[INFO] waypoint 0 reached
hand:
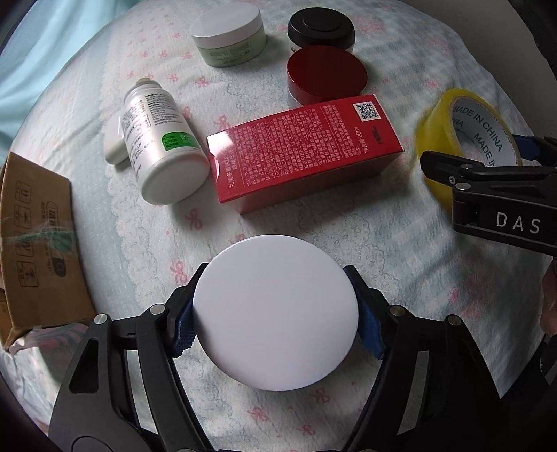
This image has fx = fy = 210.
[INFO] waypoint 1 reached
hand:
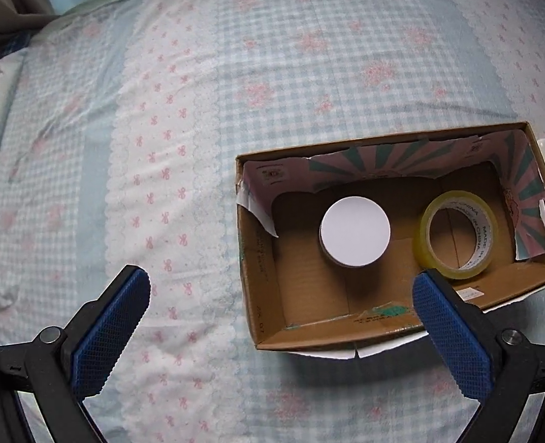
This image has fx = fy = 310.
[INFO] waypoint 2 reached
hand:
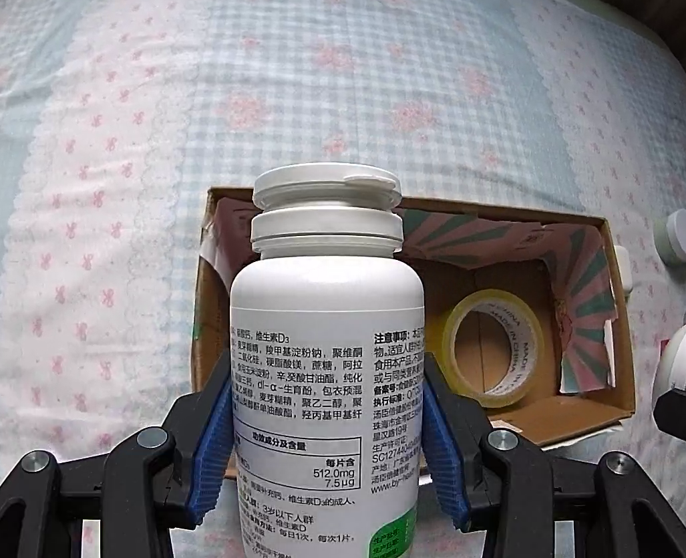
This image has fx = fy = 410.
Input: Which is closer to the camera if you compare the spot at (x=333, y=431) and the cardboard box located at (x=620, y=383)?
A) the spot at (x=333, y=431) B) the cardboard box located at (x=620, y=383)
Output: A)
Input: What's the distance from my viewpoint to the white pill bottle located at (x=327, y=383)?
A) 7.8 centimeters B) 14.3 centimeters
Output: A)
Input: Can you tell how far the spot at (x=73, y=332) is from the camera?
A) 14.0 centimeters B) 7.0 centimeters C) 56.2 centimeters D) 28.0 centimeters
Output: D)
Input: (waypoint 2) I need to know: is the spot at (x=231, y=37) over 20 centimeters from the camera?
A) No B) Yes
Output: B)
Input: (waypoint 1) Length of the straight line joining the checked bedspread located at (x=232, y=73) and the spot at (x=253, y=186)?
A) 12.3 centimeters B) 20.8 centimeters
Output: B)
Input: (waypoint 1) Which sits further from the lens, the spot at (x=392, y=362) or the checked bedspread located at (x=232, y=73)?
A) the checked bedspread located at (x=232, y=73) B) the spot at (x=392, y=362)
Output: A)
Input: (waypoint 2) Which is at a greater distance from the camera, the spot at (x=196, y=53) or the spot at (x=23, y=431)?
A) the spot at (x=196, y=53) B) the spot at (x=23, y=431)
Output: A)
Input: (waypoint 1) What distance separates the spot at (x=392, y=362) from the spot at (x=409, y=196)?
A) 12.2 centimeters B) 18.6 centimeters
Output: B)
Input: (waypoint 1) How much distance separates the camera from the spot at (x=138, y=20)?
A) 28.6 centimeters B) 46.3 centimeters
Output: B)
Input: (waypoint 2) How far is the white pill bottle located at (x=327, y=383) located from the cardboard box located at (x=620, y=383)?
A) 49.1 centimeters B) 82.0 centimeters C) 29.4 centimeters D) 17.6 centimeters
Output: C)
